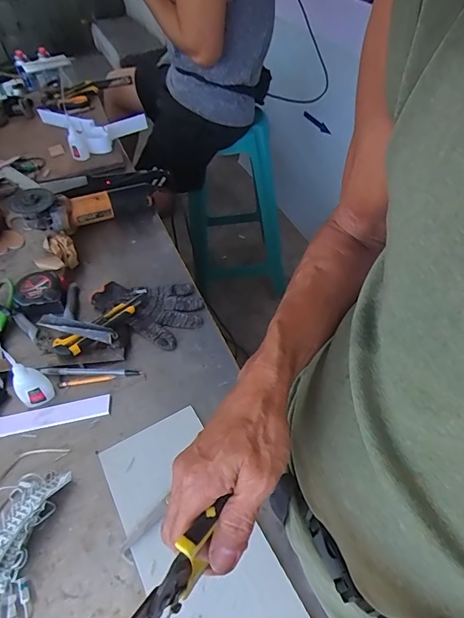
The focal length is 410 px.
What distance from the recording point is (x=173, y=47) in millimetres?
1105

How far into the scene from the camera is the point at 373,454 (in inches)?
10.37

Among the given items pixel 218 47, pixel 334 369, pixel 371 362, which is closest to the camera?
pixel 371 362

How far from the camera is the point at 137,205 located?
89.4 cm

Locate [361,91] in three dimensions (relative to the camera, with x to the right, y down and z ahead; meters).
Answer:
(0.096, -0.162, 0.305)

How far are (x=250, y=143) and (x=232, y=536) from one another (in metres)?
1.270

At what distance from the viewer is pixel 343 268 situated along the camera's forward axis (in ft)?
1.304

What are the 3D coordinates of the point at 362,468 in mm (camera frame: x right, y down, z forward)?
(90, 110, 283)

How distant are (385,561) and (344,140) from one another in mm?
1941

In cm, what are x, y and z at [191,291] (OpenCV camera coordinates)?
(-7.3, -3.1, 73.9)

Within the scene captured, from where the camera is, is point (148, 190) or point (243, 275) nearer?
point (148, 190)

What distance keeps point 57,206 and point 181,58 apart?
579 mm

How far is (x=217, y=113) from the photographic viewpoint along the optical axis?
1.160 m

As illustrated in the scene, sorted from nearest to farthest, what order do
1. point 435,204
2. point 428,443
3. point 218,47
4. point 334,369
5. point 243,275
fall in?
point 435,204 < point 428,443 < point 334,369 < point 218,47 < point 243,275

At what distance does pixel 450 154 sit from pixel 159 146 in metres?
1.123

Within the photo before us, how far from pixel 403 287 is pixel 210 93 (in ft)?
3.447

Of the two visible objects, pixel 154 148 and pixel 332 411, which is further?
pixel 154 148

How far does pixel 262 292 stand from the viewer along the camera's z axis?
1.749 metres

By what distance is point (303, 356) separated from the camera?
13.59 inches

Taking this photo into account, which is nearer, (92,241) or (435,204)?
(435,204)

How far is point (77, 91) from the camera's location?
4.198 ft

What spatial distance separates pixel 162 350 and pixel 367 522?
17.21 inches

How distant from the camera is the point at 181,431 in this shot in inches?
22.06
